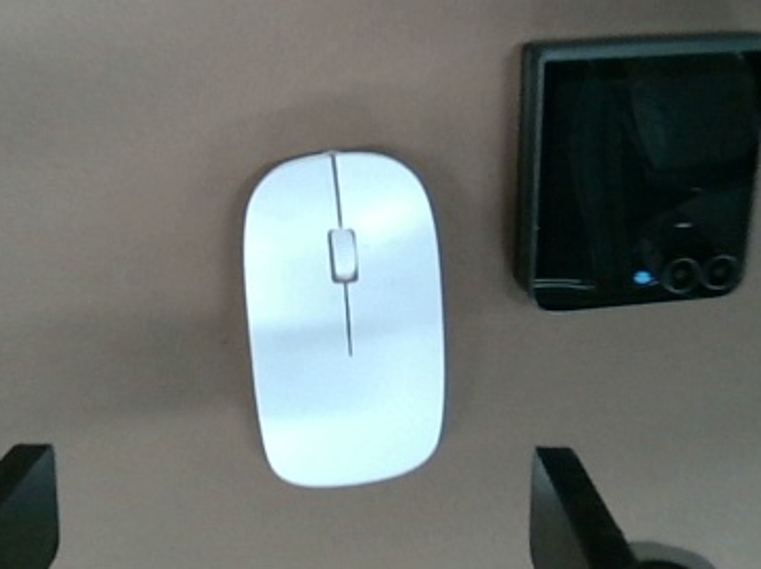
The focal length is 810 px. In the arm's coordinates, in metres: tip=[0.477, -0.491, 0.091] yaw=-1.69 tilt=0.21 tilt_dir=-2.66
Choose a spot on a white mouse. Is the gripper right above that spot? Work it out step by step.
White mouse: at (345, 311)
Spot straight below the gripper: (277, 333)
Offset right in the picture ≈ 0.019 m
Offset up in the picture ≈ 0.006 m
Picture right, in the arm's axes = (cos(yaw), sin(yaw)) = (cos(-1.69), sin(-1.69)) = (-0.119, -0.993)
Picture up, in the arm's axes = (-sin(yaw), cos(yaw)) = (0.993, -0.119)
Move = offset right × picture right + offset up × picture up = 0.019 × (-0.119, -0.993) + 0.006 × (0.993, -0.119) = (0.004, -0.020) m
Goal = tip + move = (0.477, -0.491) + (0.004, -0.020) = (0.481, -0.511) m
Distance to move = √(0.004² + (-0.020)²) = 0.02040 m
Lined up (within 0.02 m)? 0.02040 ≥ 0.02, so no
